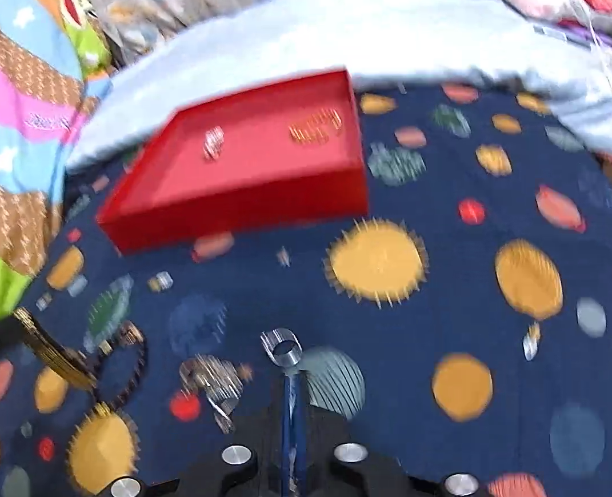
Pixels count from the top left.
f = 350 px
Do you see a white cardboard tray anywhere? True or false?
False
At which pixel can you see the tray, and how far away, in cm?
(230, 199), 26 centimeters
